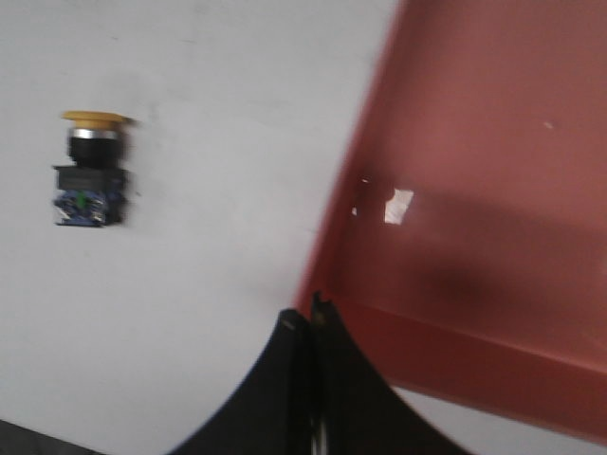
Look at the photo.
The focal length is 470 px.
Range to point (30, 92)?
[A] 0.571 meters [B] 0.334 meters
B
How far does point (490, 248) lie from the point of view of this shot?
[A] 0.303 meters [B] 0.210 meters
A
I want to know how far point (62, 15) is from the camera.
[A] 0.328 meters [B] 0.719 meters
A
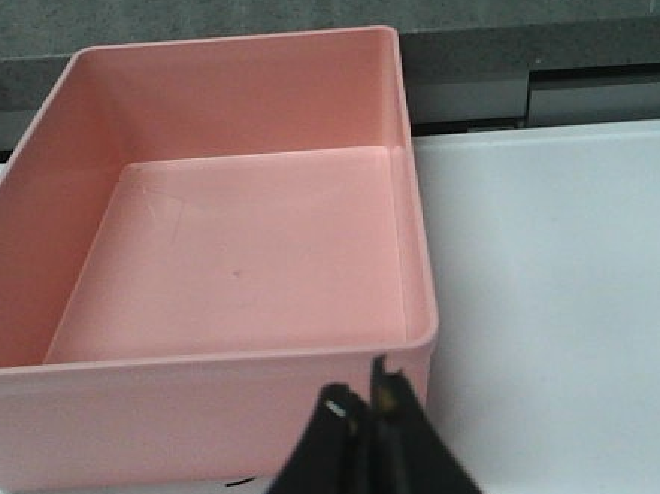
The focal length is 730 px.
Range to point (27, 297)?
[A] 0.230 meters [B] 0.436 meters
B
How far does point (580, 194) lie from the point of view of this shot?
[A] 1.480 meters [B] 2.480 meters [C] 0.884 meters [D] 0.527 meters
D
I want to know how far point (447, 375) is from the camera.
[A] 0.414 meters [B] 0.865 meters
A
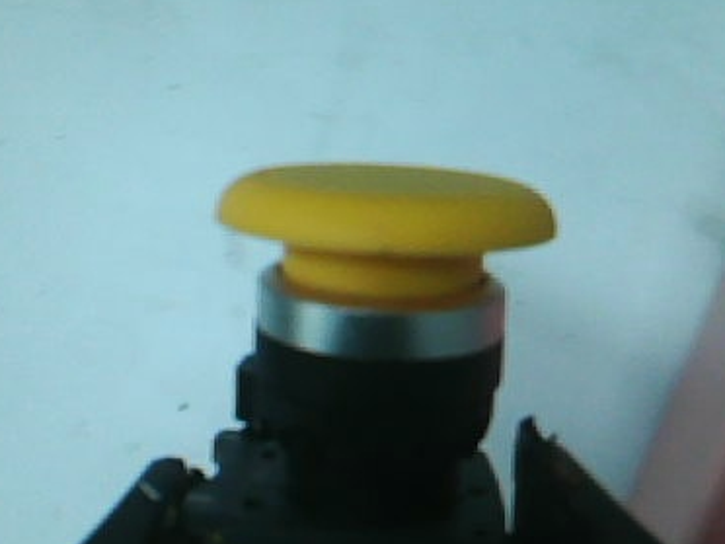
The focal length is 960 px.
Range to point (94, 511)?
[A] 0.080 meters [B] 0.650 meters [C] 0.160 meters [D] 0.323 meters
D
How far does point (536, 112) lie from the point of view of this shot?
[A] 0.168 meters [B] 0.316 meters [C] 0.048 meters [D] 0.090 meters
B
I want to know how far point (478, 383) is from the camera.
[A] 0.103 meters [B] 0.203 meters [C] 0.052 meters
A
